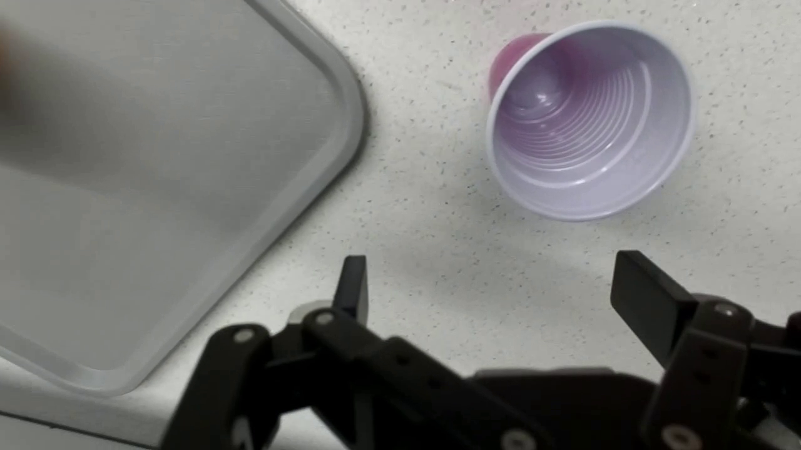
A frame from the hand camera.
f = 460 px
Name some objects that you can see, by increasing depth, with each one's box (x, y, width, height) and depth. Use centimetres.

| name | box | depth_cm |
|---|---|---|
| purple plastic cup | [486, 21, 210, 200] | 28.7 |
| gray tray | [0, 0, 364, 395] | 33.5 |

